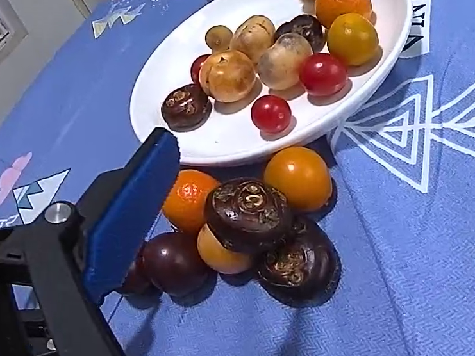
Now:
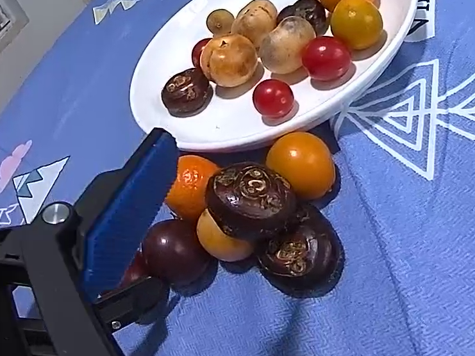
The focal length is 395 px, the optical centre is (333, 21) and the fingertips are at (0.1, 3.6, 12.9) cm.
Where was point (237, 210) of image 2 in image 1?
[236, 224]
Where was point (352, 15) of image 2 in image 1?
[348, 32]
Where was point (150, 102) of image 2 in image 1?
[150, 116]
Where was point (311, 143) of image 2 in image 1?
[308, 157]
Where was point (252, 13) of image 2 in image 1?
[250, 30]
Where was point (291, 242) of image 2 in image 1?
[289, 254]
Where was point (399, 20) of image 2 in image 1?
[394, 36]
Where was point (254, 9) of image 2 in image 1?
[252, 26]
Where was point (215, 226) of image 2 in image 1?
[215, 241]
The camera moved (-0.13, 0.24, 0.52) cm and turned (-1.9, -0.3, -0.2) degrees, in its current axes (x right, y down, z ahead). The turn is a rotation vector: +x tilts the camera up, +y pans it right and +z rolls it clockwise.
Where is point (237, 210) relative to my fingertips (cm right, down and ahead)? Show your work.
In image 1: (236, 224)
Lens distortion: too large to triangulate
Depth ≈ 16.0 cm
Right of the camera ≈ -4.3 cm
Down from the camera ≈ 8.5 cm
From the fingertips = (right, down, depth) − fingertips = (-4.3, 8.5, 16.0) − (0.1, 3.6, 12.9) = (-4.4, 4.9, 3.1) cm
Between the fingers? no
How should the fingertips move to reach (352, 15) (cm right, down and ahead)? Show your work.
In image 1: (348, 32)
Lens distortion: small
Corrected for the turn = (348, 32) rotated by (1.9, 0.3, 0.2) degrees = (350, 19)
Disparity in y = 19 − 15 = 4 px, too small to triangulate
Depth ≈ 27.2 cm
Right of the camera = (x − centre x) × depth / focal length = (352 − 333) × 27.2 / 395 = 1.3 cm
Down from the camera = (y − centre y) × depth / focal length = (15 − 21) × 27.2 / 395 = -0.4 cm
From the fingertips = (right, down, depth) − fingertips = (1.3, -0.4, 27.2) − (0.1, 3.6, 12.9) = (1.2, -4.0, 14.3) cm
Between the fingers? no
